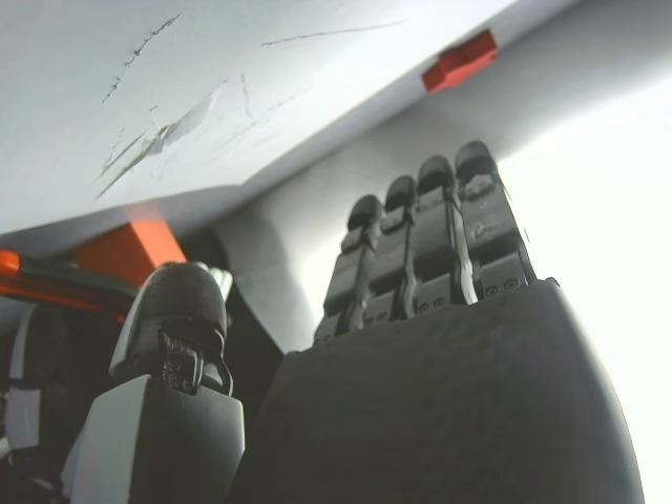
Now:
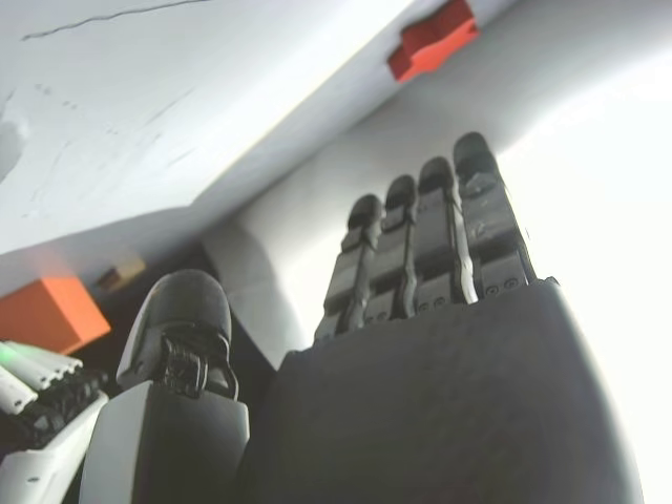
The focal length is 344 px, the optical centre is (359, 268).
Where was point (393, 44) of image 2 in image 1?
[431, 63]
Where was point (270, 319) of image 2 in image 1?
[277, 301]
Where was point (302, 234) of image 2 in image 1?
[318, 222]
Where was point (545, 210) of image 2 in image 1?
[536, 210]
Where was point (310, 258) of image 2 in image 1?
[322, 244]
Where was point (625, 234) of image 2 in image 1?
[600, 233]
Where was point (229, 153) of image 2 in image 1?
[289, 142]
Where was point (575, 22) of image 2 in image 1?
[571, 55]
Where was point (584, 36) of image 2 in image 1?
[577, 67]
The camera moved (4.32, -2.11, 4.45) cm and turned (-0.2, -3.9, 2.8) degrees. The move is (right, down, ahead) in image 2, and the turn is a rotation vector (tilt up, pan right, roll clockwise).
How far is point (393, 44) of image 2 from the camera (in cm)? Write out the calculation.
In image 1: (431, 63)
Lens distortion: small
Without the rotation = (431, 63) rotated by (0.2, 3.9, -2.8) degrees = (446, 54)
Shift in x = 446 − 393 = 53 px
Pixels from centre = 446 − 359 = 87 px
Depth = (focal length × move right − pixels from centre × move ahead) ÷ shift = (344 × 4.32 − 87 × 4.45) ÷ 53 = (1486.08 − 387.15) ÷ 53 = 1098.93 ÷ 53 = 20.7 cm
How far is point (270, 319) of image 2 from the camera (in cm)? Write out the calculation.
In image 1: (277, 301)
Lens distortion: small
Without the rotation = (277, 301) rotated by (0.2, 3.9, -2.8) degrees = (303, 303)
Shift in x = 303 − 270 = 33 px
Pixels from centre = 303 − 359 = -56 px
Depth = (focal length × move right − pixels from centre × move ahead) ÷ shift = (344 × 4.32 − (-56) × 4.45) ÷ 33 = (1486.08 − (-249.2)) ÷ 33 = 1735.28 ÷ 33 = 52.6 cm
